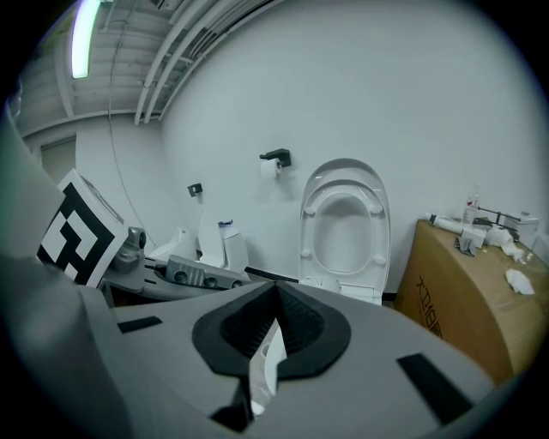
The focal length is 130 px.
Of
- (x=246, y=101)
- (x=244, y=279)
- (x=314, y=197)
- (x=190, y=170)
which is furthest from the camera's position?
(x=190, y=170)

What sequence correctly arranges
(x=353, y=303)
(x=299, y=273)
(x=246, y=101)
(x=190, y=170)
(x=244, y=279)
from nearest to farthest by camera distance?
(x=353, y=303), (x=244, y=279), (x=299, y=273), (x=246, y=101), (x=190, y=170)

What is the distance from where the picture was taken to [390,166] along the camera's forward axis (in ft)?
1.658

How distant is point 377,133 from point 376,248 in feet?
1.855

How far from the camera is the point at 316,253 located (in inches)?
21.31

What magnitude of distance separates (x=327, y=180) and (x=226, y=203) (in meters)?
1.025

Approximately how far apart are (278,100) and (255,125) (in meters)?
0.238

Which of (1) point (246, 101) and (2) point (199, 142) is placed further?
(2) point (199, 142)

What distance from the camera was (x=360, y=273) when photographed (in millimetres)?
447

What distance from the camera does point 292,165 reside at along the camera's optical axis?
789 millimetres

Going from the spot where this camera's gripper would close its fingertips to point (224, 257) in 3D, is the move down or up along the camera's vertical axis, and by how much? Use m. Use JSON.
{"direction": "down", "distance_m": 0.239}

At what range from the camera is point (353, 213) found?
0.485 m

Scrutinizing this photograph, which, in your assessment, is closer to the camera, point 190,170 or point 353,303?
point 353,303

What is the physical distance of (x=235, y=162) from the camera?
1012mm

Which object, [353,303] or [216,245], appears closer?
[353,303]

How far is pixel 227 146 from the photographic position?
3.269ft

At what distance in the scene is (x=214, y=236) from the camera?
926mm

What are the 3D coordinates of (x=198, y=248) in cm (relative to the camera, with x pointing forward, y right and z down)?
(176.6, -117.2, 44.9)

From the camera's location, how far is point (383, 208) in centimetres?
36.4

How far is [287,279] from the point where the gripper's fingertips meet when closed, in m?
1.150

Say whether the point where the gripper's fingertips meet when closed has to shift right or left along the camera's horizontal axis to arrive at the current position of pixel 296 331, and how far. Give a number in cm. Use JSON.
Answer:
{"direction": "right", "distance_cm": 2.1}

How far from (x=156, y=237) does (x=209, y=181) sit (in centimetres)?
158.9

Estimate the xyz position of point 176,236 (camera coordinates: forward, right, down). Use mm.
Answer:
(1527, -1381, 244)

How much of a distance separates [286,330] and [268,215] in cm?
93.3

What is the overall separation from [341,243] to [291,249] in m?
0.528

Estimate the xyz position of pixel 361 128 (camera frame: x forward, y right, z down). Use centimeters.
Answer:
(51.7, 44.2, -46.9)

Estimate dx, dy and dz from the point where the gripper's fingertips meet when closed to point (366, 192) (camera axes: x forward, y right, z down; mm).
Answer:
(288, 324, -145)
